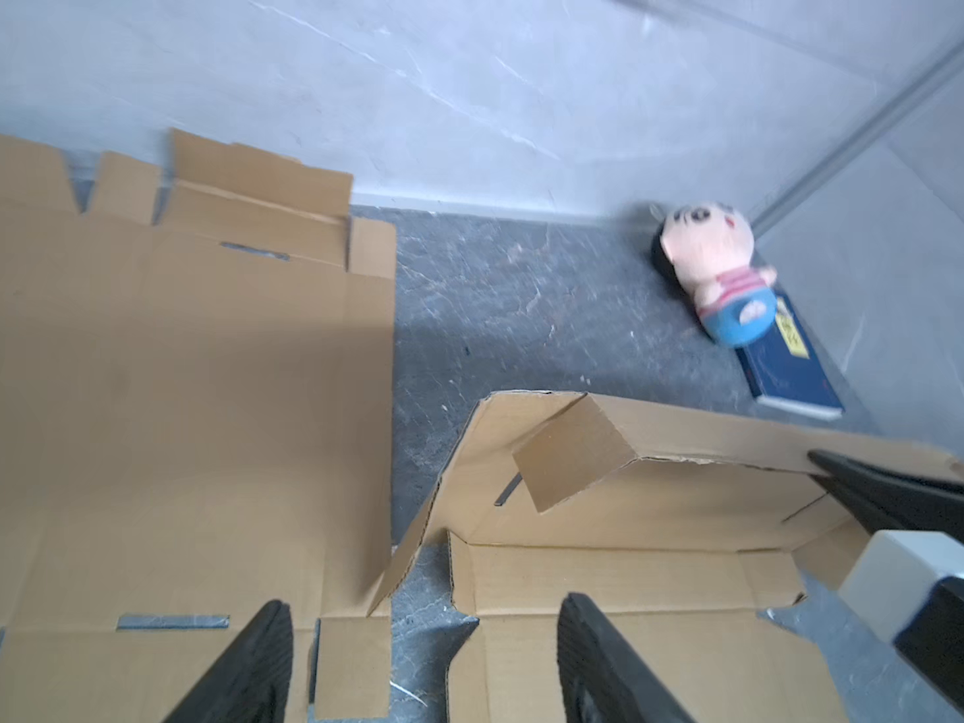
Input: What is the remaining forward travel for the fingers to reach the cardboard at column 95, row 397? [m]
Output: ~0.199 meters
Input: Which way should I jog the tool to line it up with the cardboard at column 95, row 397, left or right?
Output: left
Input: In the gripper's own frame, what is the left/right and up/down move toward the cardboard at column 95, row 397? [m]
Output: left 0.217 meters; down 0.056 meters
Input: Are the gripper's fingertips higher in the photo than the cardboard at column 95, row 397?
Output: no
